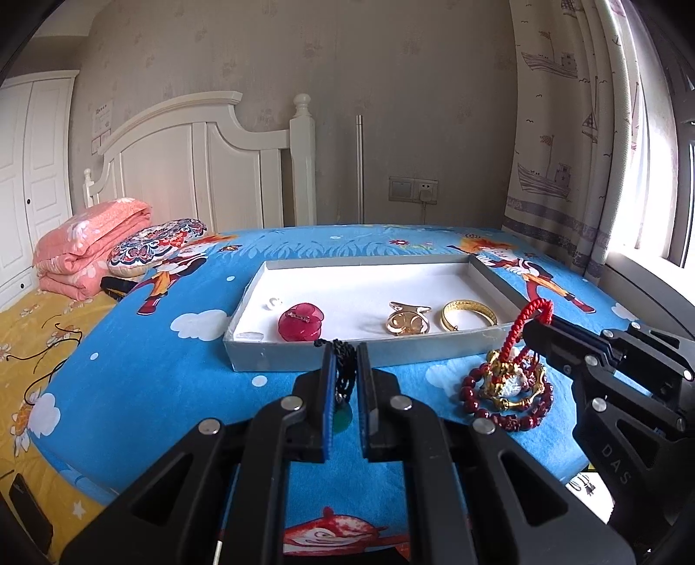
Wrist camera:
How far from the camera would you say the spot at (534, 368) is (cm)? -> 17.8 centimetres
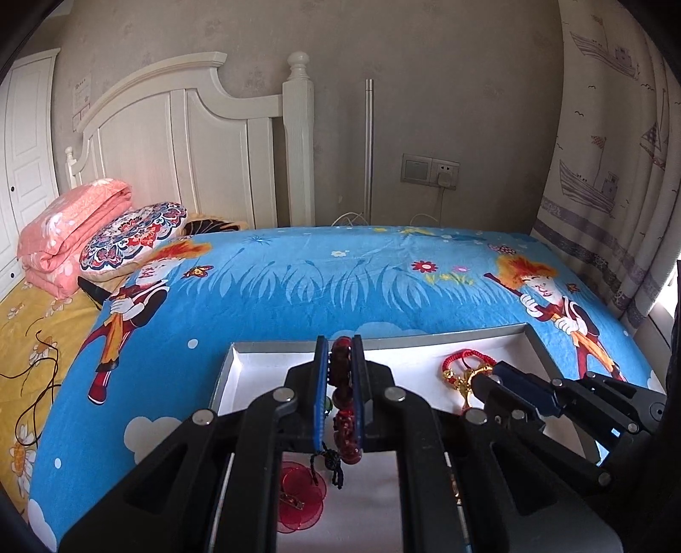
How far from the camera would you say the spot at (320, 259) is (cm)? -> 38.4 centimetres
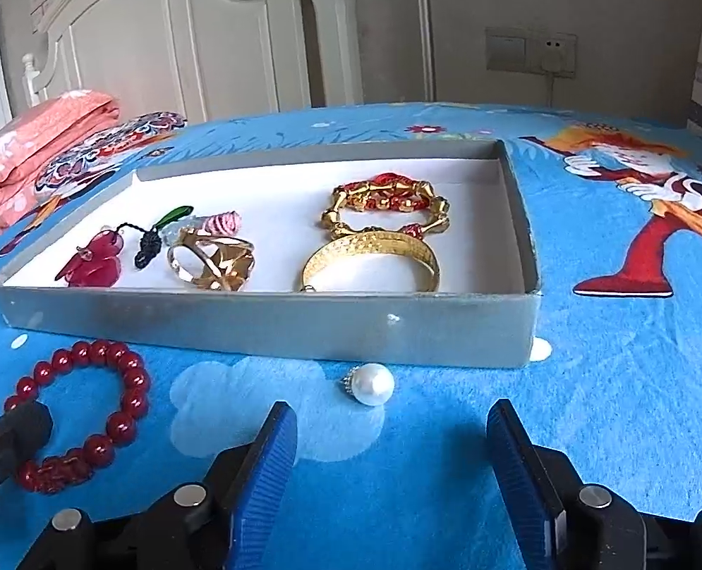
How far from the camera would you say the spot at (540, 220) is (cm)? -> 23.2 centimetres
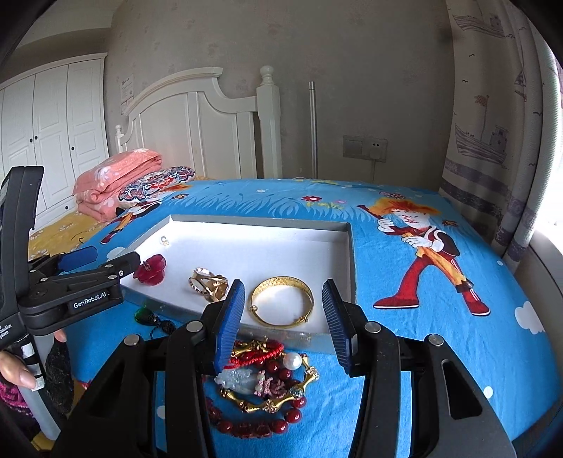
How far from the camera would you say the spot at (215, 211) is (cm)? -> 42.6 centimetres
